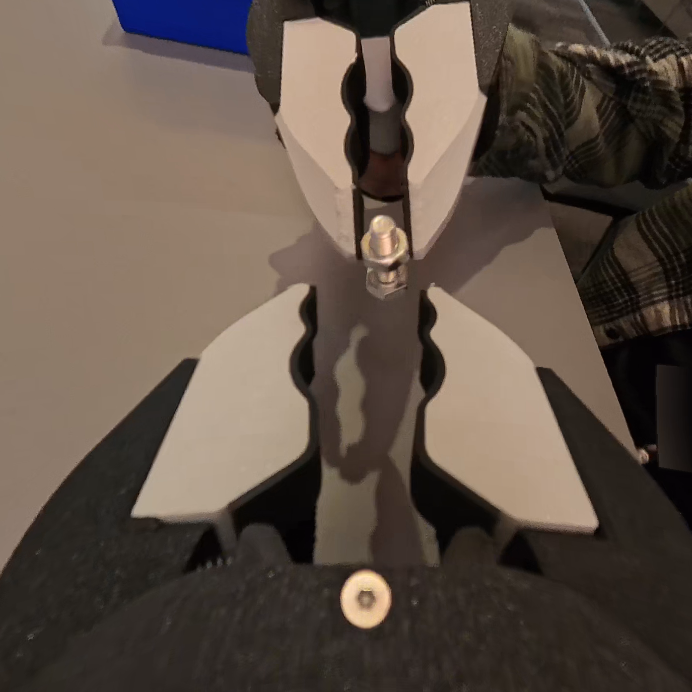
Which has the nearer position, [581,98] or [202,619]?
[202,619]

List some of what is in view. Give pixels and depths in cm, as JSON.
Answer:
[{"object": "nut", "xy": [384, 252], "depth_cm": 11.5}]

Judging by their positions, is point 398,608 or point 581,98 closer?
point 398,608

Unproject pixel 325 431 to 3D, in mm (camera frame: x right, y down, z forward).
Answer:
(-10, 47, 231)

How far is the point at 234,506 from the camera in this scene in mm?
66

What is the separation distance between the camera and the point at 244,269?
0.272 meters

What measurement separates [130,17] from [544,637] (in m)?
0.499

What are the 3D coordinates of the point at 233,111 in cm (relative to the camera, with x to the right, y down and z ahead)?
(-9.5, -20.4, 34.3)

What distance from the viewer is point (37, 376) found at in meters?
0.223

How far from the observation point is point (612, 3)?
8.189 feet

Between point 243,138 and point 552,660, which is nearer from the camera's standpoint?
point 552,660

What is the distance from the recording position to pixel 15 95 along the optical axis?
31.2 centimetres

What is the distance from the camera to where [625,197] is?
17.32 inches

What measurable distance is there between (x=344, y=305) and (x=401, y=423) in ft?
0.282

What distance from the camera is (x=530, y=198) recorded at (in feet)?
1.159

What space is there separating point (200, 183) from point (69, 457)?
7.80 inches

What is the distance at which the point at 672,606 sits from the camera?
0.053 m

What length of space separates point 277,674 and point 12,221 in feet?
1.036
